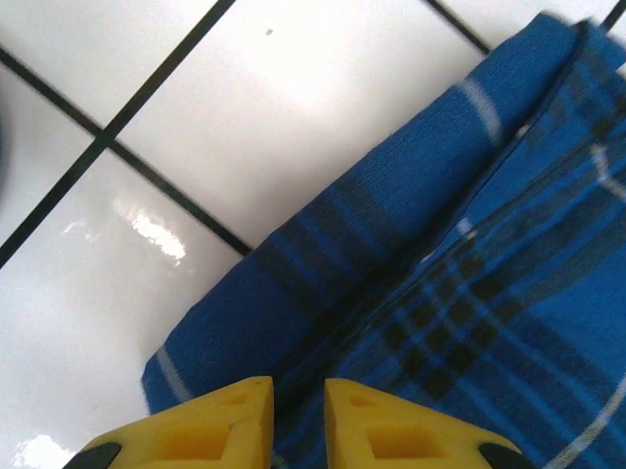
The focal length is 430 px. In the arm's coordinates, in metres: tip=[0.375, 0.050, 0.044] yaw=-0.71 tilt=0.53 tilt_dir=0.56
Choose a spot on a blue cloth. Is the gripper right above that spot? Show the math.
Blue cloth: at (458, 277)
Going straight down, the gripper lands at: (284, 375)
Gap right in the image ≈ 0.049 m
Gap up in the image ≈ 0.025 m
Image right, in the arm's axes = (cos(yaw), sin(yaw)) = (cos(-0.71), sin(-0.71)) = (0.758, -0.652)
Image up, in the arm's axes = (-sin(yaw), cos(yaw)) = (0.652, 0.758)
Move = gap right * image right + gap up * image up = 0.049 * (0.758, -0.652) + 0.025 * (0.652, 0.758) = (0.053, -0.013) m
Goal = tip + move = (0.375, 0.050) + (0.053, -0.013) = (0.428, 0.037) m
Distance to move = sqrt(0.053^2 + (-0.013)^2) = 0.055 m
Lined up (within 0.02 m)? 0.055 >= 0.02, so no
